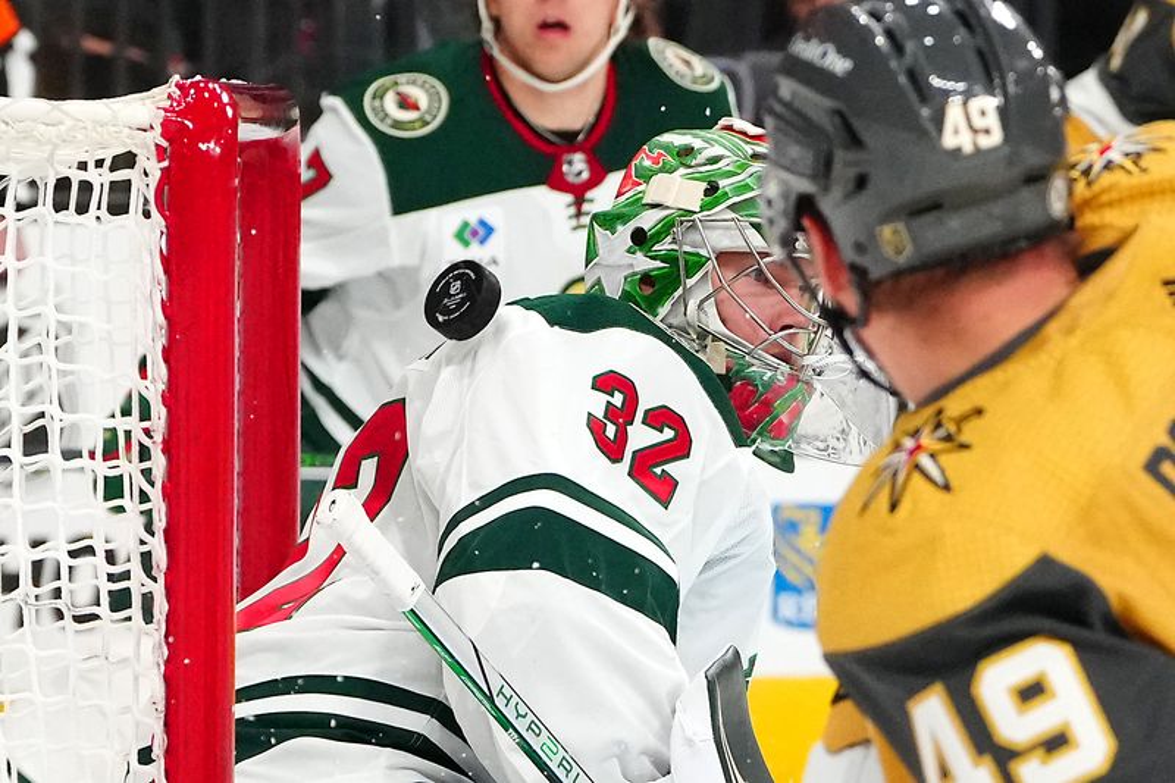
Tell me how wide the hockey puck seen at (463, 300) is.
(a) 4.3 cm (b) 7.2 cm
(b)
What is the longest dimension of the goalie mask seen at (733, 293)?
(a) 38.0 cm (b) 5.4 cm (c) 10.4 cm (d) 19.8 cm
(a)
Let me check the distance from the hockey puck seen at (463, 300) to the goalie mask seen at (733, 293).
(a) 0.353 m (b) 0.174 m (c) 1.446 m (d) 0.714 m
(a)
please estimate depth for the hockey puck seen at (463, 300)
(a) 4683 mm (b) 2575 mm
(b)
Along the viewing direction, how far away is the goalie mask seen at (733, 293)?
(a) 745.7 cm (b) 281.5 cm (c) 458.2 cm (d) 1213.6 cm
(b)
